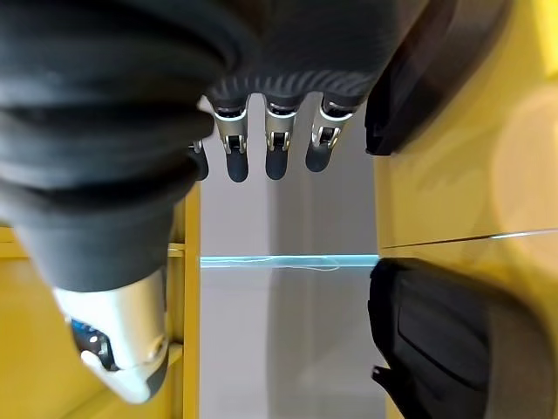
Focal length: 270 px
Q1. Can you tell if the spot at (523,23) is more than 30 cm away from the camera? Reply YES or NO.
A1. NO

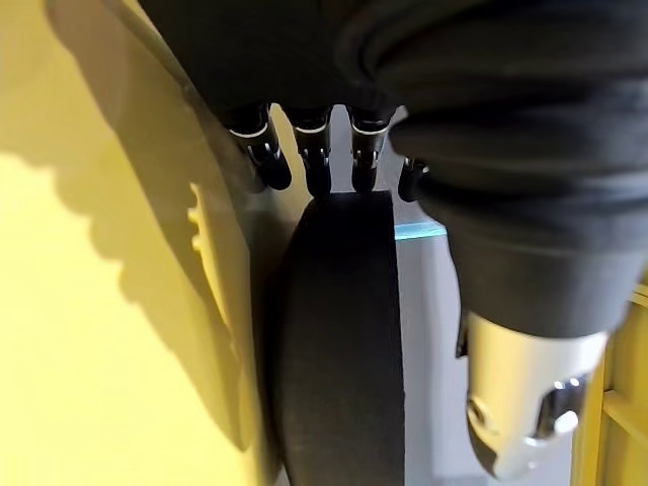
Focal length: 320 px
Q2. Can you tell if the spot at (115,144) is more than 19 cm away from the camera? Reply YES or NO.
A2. NO

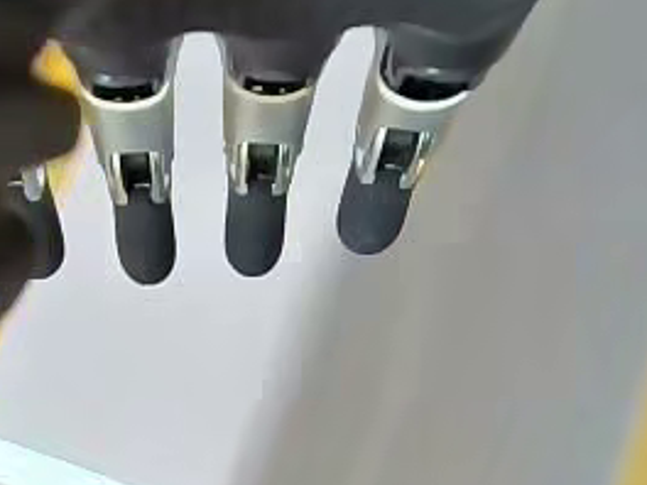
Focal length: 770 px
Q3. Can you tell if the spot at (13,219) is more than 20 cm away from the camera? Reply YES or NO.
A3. NO

